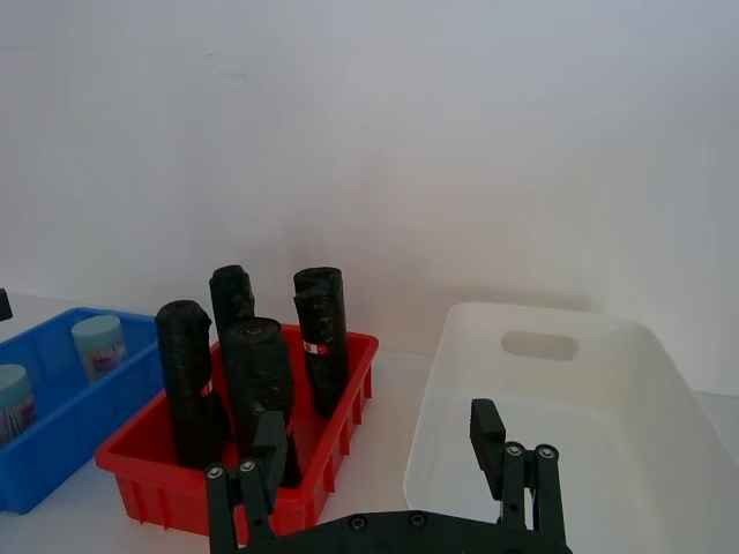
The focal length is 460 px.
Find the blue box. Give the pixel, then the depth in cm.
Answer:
(69,404), 40.8 cm

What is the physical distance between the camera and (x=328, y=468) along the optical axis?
1.240 ft

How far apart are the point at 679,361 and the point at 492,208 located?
28.1cm

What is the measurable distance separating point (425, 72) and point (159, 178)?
39.0cm

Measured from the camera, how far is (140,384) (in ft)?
1.597

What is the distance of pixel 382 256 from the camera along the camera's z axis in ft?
1.911

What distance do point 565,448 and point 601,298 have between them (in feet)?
0.596

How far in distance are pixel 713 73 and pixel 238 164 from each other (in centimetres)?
51.8

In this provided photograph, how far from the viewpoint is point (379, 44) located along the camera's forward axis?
0.490 m

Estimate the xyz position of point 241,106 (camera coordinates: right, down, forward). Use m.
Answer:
(-0.156, -0.212, 0.562)

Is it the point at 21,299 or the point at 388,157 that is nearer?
the point at 388,157

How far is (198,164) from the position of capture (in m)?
0.608

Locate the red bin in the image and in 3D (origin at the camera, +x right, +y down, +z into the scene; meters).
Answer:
[140,473], at (-0.168, 0.145, 0.333)

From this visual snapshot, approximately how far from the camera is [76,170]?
2.175 feet

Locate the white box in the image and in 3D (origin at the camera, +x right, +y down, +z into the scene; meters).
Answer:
(539, 314), at (0.182, 0.039, 0.480)

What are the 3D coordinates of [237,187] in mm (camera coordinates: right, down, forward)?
(-174, -120, 604)

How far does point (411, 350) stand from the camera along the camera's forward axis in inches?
24.49

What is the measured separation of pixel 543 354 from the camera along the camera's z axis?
48.8 centimetres

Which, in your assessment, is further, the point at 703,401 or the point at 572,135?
the point at 703,401

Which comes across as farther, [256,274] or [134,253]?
[134,253]
